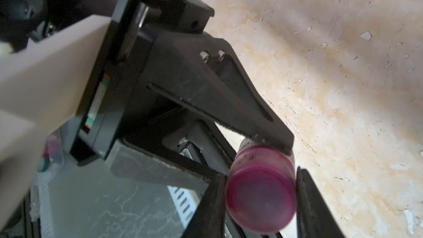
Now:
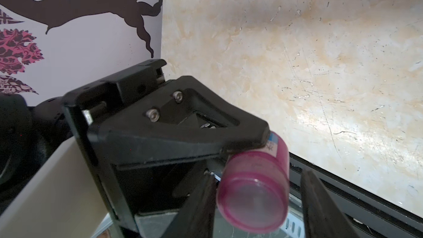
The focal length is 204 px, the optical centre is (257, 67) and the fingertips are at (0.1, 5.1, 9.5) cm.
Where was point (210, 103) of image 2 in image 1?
[246, 84]
